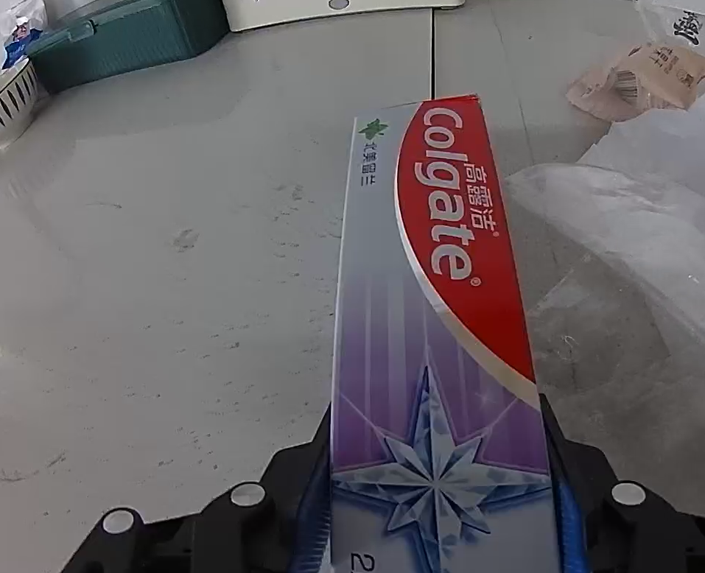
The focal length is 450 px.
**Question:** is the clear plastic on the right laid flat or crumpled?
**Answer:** It's crumpled and lying loosely on the surface.

**Question:** Between point (233, 448) and the grey counter at (107, 282), what's closest to the camera?
**Answer:** It's point (233, 448).

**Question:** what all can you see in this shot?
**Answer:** A boxed Colgate product between the gripper fingers, a green container, clear plastic, a tan wrapper and part of a slotted white container, all on a pale surface.

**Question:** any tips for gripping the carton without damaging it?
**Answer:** Squeeze its sides gently and evenly, since thin cardboard can crush under too much force.

**Question:** I want the one farther from the camera, point (429, 12) or the long Colgate toothpaste box at (440, 319).
**Answer:** Point (429, 12), by depth.

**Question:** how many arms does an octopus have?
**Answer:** An octopus has eight arms.

**Question:** Could you tell me how far apart the grey counter at (107, 282) and the long Colgate toothpaste box at (440, 319) really are?
**Answer:** Best guess: 0.187 m.

**Question:** Tell me the distance from the viewpoint to the beige wrapper at (645, 83).
**Answer:** Estimated at 0.171 m.

